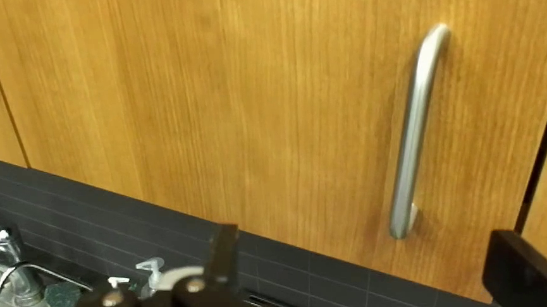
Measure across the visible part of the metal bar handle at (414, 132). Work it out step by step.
Physical size ≈ 9.7 cm
Edge pixels: (395, 238), (435, 25)
Size in pixels = √((435 − 395)² + (238 − 25)²) = 217 px
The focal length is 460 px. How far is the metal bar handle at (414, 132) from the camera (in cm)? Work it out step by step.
Depth = focal length × physical size / size in pixels = 460 × 9.7 / 217 = 20.6 cm
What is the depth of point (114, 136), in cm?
33.3
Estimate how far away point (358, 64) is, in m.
0.220
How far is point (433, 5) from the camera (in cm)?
19.2
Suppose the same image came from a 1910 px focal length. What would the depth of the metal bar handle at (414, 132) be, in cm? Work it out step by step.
Depth = focal length × physical size / size in pixels = 1910 × 9.7 / 217 = 85.4 cm
